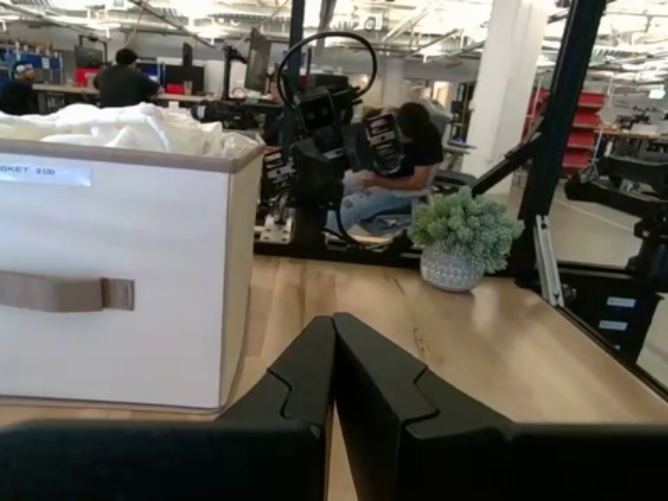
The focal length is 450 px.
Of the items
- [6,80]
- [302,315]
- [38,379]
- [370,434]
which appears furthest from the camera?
[6,80]

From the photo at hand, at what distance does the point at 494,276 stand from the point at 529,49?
3.400 m

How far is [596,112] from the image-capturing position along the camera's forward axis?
417.1 cm

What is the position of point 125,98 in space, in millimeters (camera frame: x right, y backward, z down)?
(-1643, -3419, -1204)

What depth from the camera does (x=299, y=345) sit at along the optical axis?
0.084 meters

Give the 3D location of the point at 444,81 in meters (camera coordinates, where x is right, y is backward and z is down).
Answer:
(1.082, -4.581, -1.673)

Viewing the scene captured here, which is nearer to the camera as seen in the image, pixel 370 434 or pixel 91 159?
pixel 370 434

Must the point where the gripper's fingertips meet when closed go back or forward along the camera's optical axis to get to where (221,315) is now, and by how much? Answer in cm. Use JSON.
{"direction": "forward", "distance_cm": 21.6}

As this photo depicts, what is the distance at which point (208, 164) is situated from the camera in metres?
0.285

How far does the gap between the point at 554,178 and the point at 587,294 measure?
224 mm

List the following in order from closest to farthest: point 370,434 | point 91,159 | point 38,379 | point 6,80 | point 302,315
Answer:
point 370,434
point 91,159
point 38,379
point 302,315
point 6,80

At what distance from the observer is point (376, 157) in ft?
1.938

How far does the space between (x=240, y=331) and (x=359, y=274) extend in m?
0.342

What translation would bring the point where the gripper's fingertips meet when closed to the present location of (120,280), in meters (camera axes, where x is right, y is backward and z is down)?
(-0.152, -0.199, 0.001)

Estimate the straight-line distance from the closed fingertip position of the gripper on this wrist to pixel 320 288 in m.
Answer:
0.554

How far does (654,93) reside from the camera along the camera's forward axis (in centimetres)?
409.8

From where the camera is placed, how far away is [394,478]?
6.7 cm

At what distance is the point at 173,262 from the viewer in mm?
306

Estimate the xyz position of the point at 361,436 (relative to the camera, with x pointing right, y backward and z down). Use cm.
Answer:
(0.5, -8.5, 3.5)

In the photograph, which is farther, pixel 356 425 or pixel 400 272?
pixel 400 272

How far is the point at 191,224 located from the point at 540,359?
0.437 m

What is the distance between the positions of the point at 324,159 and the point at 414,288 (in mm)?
252

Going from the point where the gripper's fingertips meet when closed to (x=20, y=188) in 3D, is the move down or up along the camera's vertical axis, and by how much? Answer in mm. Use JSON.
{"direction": "up", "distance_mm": 62}

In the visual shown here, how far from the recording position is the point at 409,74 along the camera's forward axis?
15.187ft

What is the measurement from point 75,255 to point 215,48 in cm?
474.5

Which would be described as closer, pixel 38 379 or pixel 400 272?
pixel 38 379

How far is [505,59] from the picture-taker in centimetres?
356.6
